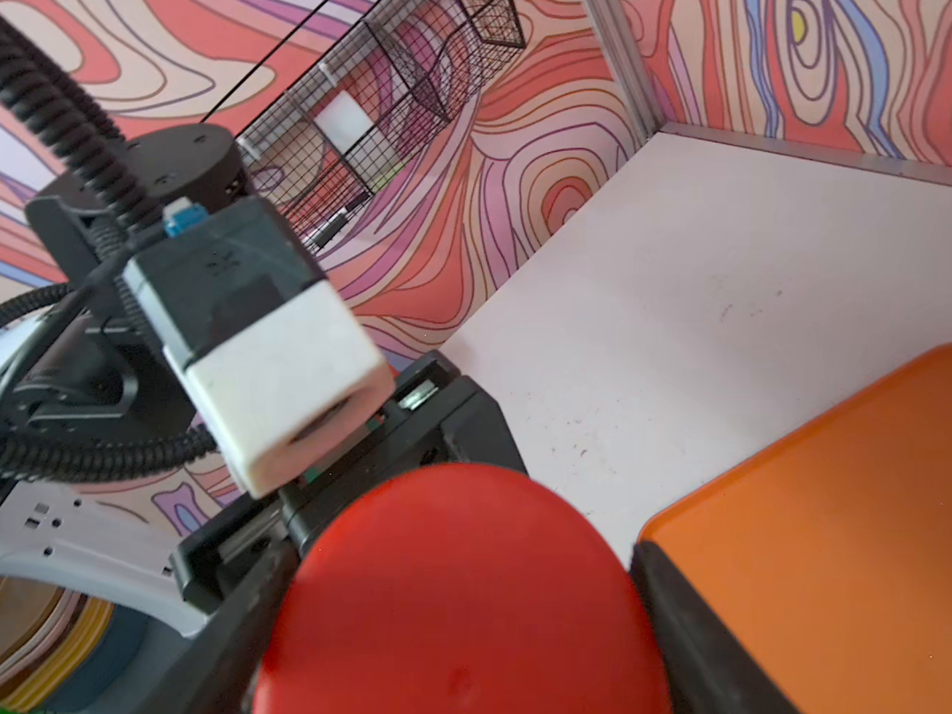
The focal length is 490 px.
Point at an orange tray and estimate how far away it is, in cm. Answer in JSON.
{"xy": [943, 560], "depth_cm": 31.3}
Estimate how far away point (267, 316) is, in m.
0.10
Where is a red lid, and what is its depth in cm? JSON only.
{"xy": [461, 612], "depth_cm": 7.4}
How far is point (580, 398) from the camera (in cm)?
55.8
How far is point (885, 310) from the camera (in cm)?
42.8
